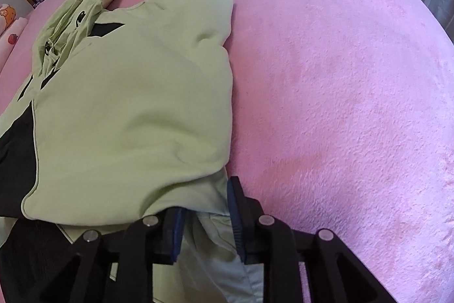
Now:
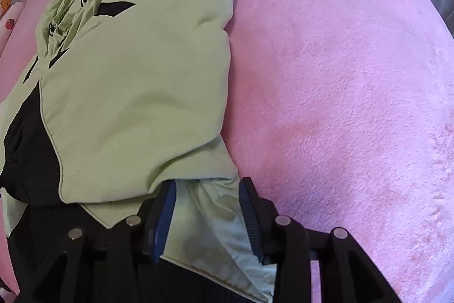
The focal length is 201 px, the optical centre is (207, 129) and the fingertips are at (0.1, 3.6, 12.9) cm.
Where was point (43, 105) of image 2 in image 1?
[36, 129]
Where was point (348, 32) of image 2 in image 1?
[351, 51]
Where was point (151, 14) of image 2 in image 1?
[145, 34]
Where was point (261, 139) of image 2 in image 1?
[256, 176]
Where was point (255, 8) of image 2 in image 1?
[250, 31]
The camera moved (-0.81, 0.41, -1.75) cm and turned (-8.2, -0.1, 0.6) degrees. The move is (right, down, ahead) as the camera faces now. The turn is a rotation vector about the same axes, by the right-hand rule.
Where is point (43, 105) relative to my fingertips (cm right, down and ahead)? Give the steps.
In image 1: (36, 129)
Lens distortion: too large to triangulate
Estimated depth ≈ 20.3 cm
Right of the camera ≈ -22.4 cm
Down from the camera ≈ -3.3 cm
Offset = (right, down, depth) − fingertips = (-22.4, -3.3, 20.3) − (0.1, 3.6, 12.9) = (-22.5, -6.9, 7.4) cm
If I closed now, would that point be between the fingertips? no
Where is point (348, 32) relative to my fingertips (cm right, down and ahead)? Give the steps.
In image 1: (351, 51)
Lens distortion: too large to triangulate
Estimated depth ≈ 13.9 cm
Right of the camera ≈ 13.3 cm
Down from the camera ≈ -9.2 cm
Offset = (right, down, depth) − fingertips = (13.3, -9.2, 13.9) − (0.1, 3.6, 12.9) = (13.2, -12.8, 1.0) cm
If I closed now, would that point be between the fingertips? no
